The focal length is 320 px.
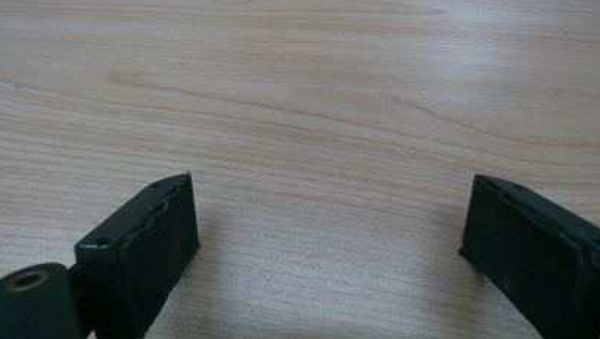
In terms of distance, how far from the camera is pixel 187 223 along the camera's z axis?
0.084 metres

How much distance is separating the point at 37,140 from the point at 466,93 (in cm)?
16.7

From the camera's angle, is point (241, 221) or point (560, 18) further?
point (560, 18)

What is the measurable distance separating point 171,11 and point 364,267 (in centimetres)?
14.5

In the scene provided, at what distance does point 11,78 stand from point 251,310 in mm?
138

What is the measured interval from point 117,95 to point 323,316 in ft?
0.376

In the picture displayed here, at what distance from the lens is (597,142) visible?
0.119 metres

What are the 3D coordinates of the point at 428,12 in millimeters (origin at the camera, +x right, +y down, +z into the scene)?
(62, -75, 152)

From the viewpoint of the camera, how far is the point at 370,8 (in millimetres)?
154

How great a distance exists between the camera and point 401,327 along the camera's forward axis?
0.090 metres

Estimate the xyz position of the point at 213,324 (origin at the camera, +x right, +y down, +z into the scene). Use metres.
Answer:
(-0.025, 0.044, 0.090)

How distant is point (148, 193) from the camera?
0.076 meters

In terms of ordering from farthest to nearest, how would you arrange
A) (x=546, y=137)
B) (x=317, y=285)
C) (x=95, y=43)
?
(x=95, y=43), (x=546, y=137), (x=317, y=285)

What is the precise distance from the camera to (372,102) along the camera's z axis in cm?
12.7

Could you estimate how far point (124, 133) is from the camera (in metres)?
0.120

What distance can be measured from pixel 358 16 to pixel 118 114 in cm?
11.4

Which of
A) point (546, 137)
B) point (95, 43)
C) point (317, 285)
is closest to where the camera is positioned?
point (317, 285)

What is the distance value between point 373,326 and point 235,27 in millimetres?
134

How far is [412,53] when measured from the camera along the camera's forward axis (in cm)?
14.0

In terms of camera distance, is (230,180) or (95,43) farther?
(95,43)

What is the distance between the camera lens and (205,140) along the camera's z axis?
119mm

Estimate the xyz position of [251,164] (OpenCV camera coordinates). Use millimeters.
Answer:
(-17, -2, 114)
